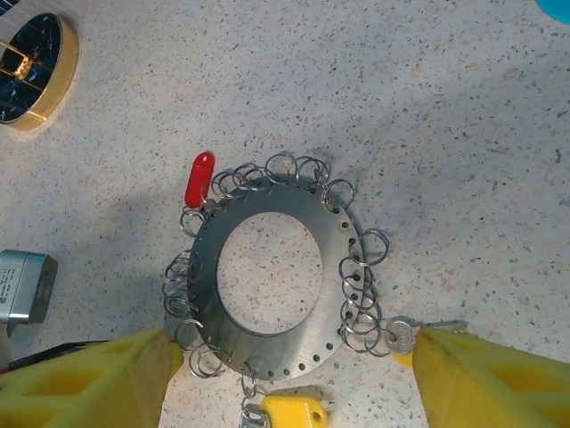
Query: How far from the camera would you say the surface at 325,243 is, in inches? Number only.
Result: 9.0
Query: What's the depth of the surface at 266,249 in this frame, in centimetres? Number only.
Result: 24.9
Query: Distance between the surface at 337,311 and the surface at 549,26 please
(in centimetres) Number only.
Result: 20.6
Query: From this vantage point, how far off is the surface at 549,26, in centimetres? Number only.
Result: 19.7
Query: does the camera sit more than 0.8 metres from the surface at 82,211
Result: No
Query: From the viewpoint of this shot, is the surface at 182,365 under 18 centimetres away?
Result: No
